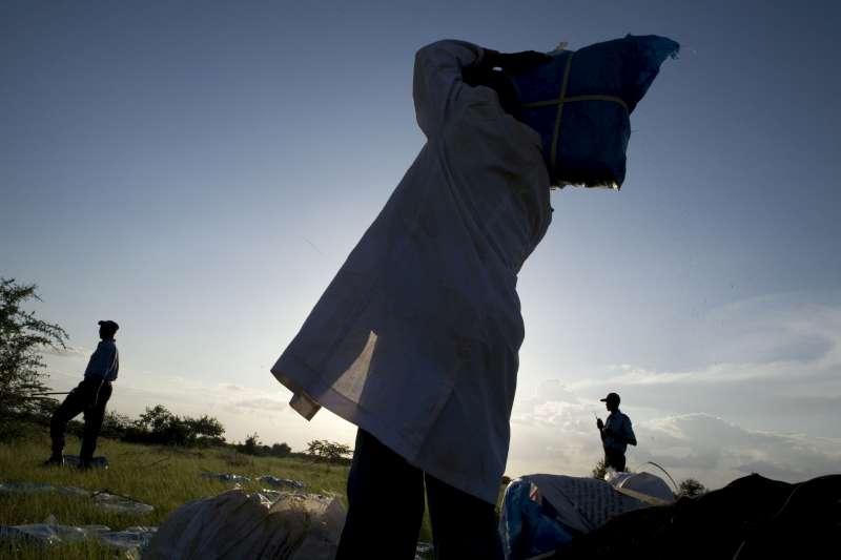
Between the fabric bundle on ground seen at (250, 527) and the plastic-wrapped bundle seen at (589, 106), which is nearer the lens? The plastic-wrapped bundle, I think.
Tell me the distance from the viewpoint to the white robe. About 1.47 meters.
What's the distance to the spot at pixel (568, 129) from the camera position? It's about 1.64 meters away.
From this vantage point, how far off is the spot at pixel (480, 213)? The camera is 1.58 meters from the spot at pixel (480, 213).
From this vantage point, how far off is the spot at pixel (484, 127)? Somewhere near 1.59 meters.
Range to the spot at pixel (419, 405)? About 1.39 meters.
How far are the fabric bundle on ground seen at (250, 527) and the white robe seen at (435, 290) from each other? Roughly 1.36 meters in a straight line.
